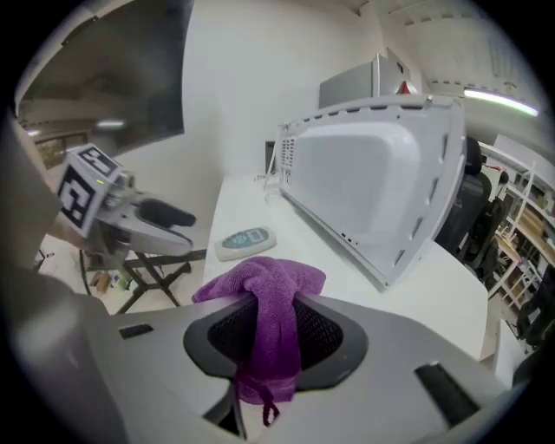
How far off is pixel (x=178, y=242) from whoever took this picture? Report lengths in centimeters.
roughly 14.1 cm
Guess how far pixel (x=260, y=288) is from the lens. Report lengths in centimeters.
roughly 9.3 cm
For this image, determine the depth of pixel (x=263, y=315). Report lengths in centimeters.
roughly 9.0 cm
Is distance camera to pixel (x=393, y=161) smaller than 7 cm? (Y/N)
N
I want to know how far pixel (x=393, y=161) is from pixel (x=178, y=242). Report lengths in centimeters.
roughly 25.6 cm
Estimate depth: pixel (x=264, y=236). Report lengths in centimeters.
roughly 25.1 cm
